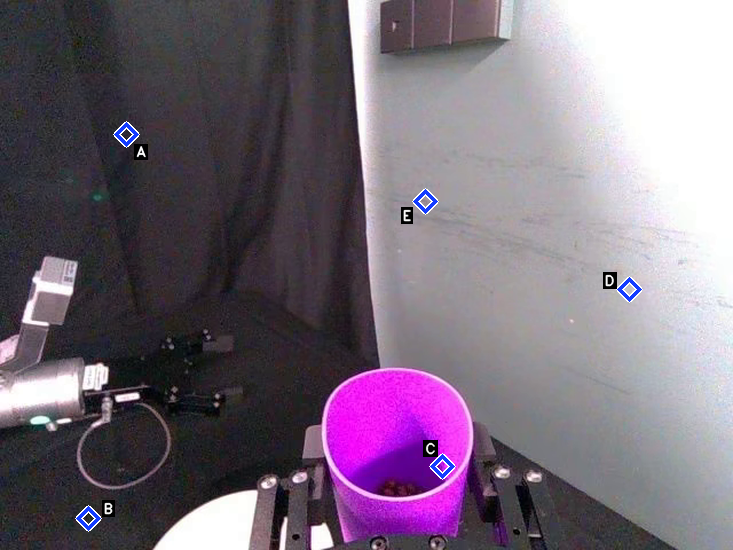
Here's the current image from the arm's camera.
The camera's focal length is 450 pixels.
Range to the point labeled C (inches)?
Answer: 6.6 in
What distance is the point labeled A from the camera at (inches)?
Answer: 30.4 in
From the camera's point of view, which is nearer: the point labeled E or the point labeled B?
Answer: the point labeled B
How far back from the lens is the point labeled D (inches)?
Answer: 25.7 in
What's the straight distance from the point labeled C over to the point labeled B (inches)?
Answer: 17.2 in
